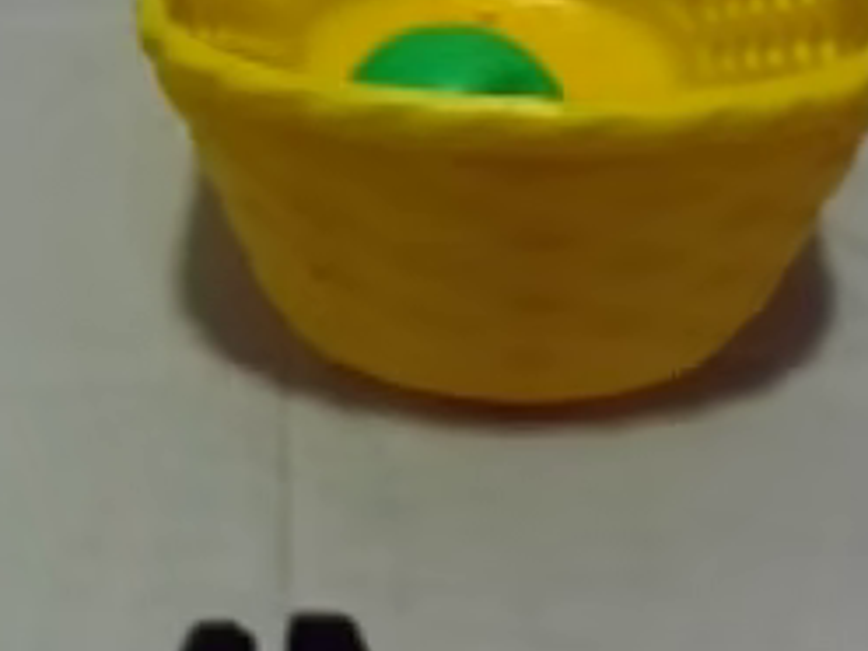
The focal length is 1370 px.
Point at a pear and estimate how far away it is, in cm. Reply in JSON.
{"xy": [456, 54], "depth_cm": 35.4}
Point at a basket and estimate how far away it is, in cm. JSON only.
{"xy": [544, 253], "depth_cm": 28.9}
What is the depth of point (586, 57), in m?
0.44
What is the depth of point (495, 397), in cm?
33.5
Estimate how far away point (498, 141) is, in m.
0.26
